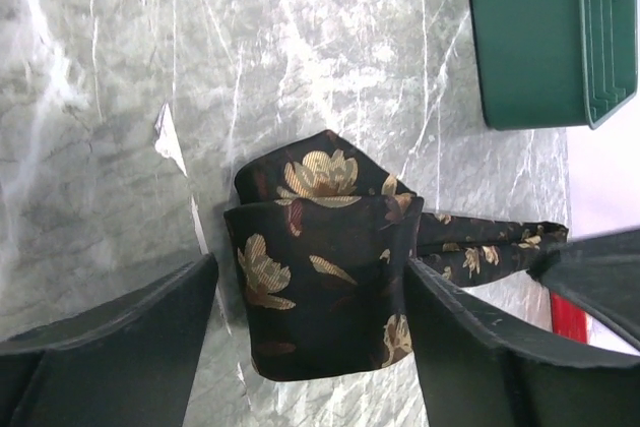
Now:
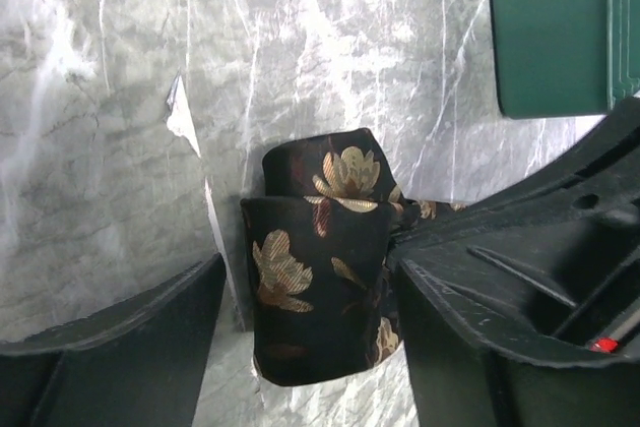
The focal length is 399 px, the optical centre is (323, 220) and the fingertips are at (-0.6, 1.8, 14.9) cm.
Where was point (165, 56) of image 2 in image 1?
[152, 85]
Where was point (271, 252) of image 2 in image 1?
[251, 255]
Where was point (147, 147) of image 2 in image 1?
[137, 169]
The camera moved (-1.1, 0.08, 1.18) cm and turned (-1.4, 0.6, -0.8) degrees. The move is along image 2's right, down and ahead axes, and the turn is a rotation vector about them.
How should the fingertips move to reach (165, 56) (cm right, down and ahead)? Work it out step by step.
Match in image 1: (152, 85)
Lens distortion: small
With the camera's turn undone = (152, 85) rotated by (1.4, -0.6, 0.8) degrees = (148, 71)
Disparity in x = 148 - 165 = -17 px
Pixels from centre = 148 - 323 = -175 px
Depth = (focal length * move right - pixels from centre * move ahead) / disparity = (399 * (-1.1) - (-175) * 1.18) / (-17) = (-438.9 - (-206.5)) / (-17) = -232.4 / (-17) = 13.7 cm
Right of the camera = (x - centre x) * depth / focal length = (165 - 323) * 13.7 / 399 = -5.4 cm
Down from the camera = (y - centre y) * depth / focal length = (56 - 220) * 13.7 / 399 = -5.6 cm
From the fingertips = (right, down, depth) - fingertips = (-5.4, -5.6, 13.7) - (-0.6, 1.8, 14.9) = (-4.8, -7.4, -1.2) cm
Between the fingers? no
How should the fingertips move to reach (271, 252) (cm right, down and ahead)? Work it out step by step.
Match in image 1: (251, 255)
Lens distortion: small
With the camera's turn undone = (251, 255) rotated by (1.4, -0.6, 0.8) degrees = (246, 244)
Disparity in x = 246 - 271 = -25 px
Pixels from centre = 246 - 323 = -77 px
Depth = (focal length * move right - pixels from centre * move ahead) / disparity = (399 * (-1.1) - (-77) * 1.18) / (-25) = (-438.9 - (-90.86)) / (-25) = -348.04 / (-25) = 13.9 cm
Right of the camera = (x - centre x) * depth / focal length = (271 - 323) * 13.9 / 399 = -1.8 cm
Down from the camera = (y - centre y) * depth / focal length = (252 - 220) * 13.9 / 399 = 1.1 cm
From the fingertips = (right, down, depth) - fingertips = (-1.8, 1.1, 13.9) - (-0.6, 1.8, 14.9) = (-1.2, -0.7, -1.0) cm
Between the fingers? maybe
